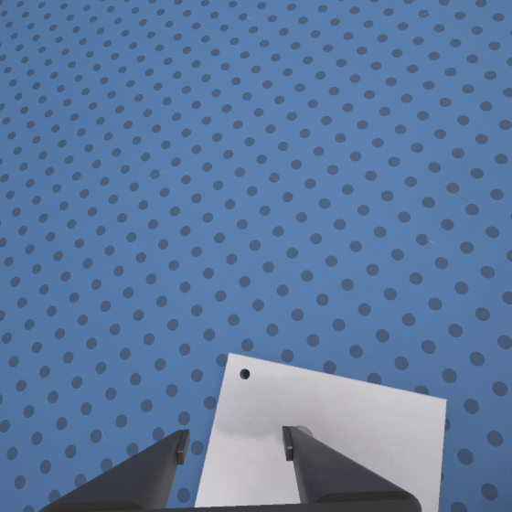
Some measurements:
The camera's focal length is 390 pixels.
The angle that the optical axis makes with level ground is 69°.
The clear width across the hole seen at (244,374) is 5 mm.
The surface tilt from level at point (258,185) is 0°.
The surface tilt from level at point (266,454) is 0°.
